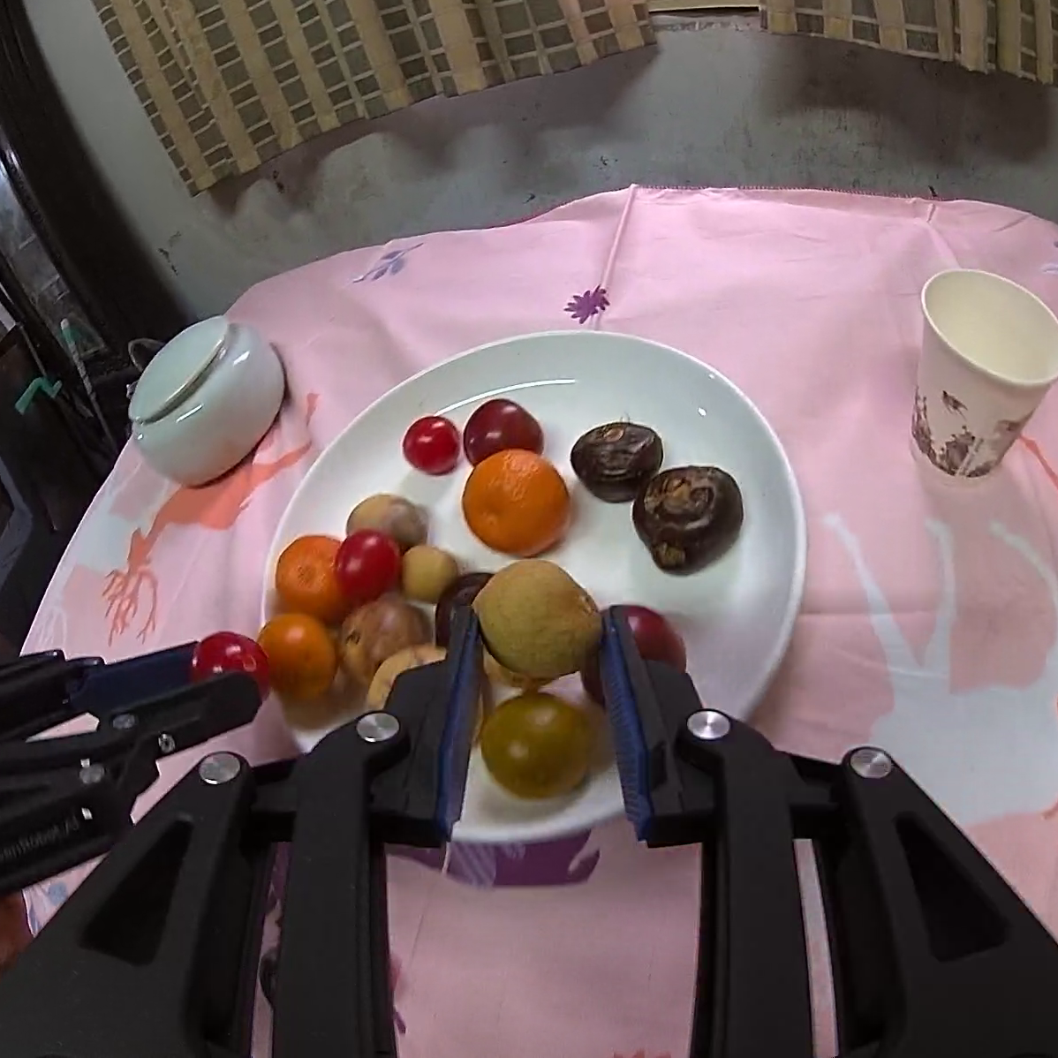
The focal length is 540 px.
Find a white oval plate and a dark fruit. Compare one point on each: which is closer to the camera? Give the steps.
White oval plate: at (736, 609), depth ≈ 20.5 cm
Dark fruit: at (613, 457), depth ≈ 24.3 cm
Depths: 20.5 < 24.3
Closer: white oval plate
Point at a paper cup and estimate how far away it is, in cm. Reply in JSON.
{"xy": [995, 350], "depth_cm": 17.8}
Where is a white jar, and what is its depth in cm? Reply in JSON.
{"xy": [210, 389], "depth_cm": 32.8}
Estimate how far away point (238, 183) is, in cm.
88.5
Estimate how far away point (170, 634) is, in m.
0.29
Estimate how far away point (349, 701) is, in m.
0.22
